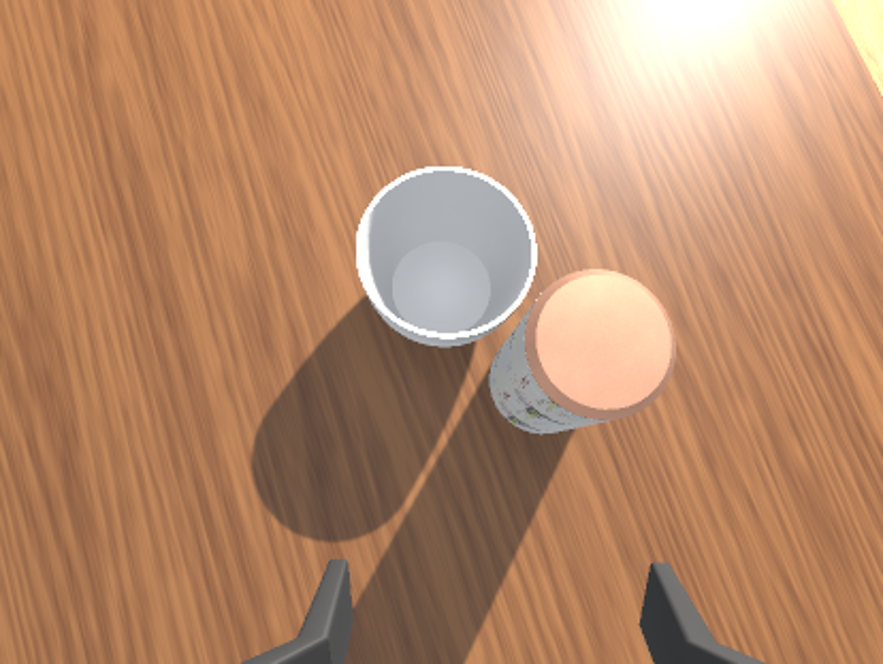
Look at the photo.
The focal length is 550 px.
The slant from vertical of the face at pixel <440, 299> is 90 deg.
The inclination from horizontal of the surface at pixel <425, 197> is 83 deg.
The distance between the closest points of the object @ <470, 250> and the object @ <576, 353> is 0.006 metres.
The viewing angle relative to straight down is 14 deg.
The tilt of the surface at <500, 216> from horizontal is 84 deg.
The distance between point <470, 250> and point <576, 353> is 0.149 metres.
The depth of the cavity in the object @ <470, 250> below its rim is 0.064 metres.
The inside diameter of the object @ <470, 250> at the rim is 0.090 metres.
